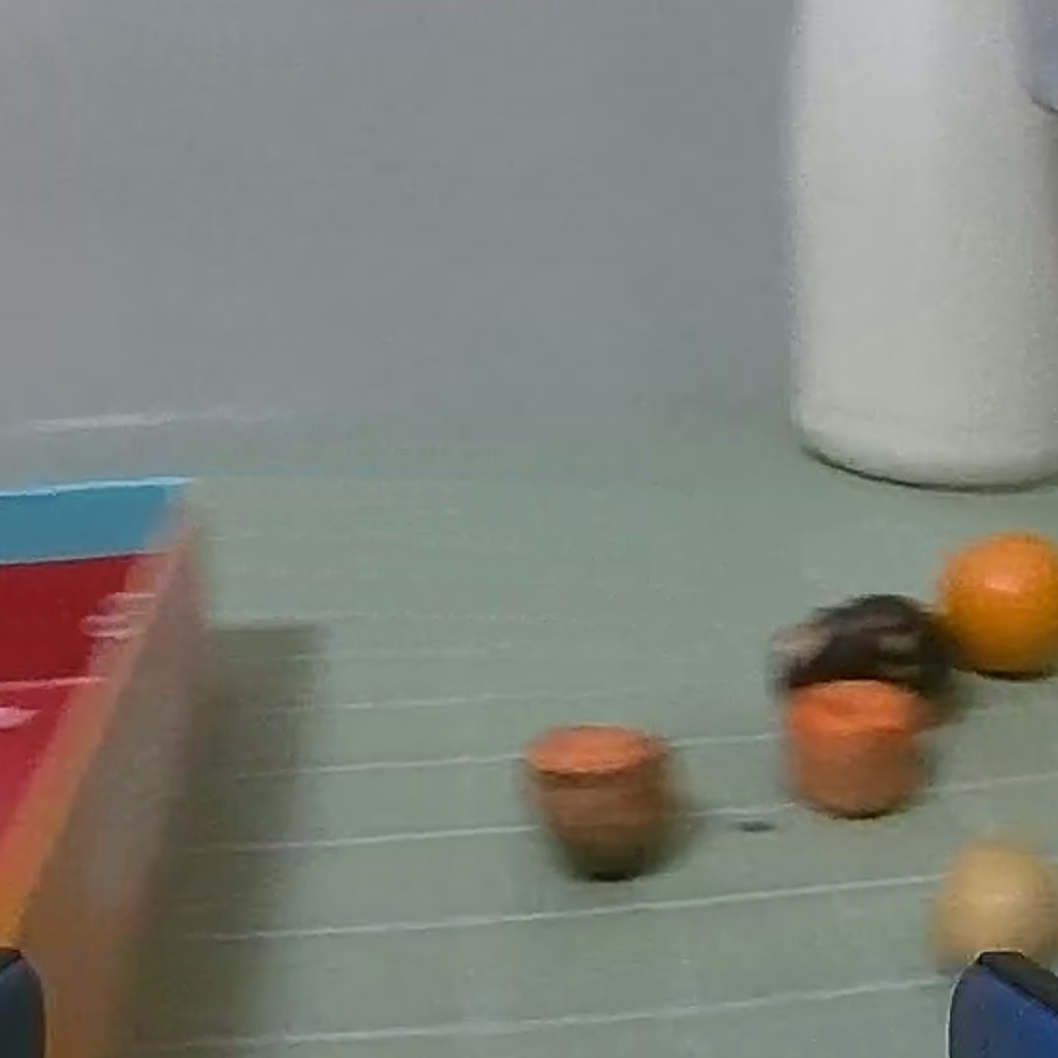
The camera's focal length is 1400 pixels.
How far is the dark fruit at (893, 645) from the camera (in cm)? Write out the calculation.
Real size: about 4.1 cm
Opposite edges: (782, 640), (955, 649)
Size in the image = sqrt((955 - 782)^2 + (649 - 640)^2) = 173 px
Depth = focal length * real size / size in the image = 1400 * 4.1 / 173 = 33.2 cm
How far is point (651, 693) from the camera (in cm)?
35.7
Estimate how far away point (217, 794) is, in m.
0.321
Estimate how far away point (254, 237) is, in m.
0.570
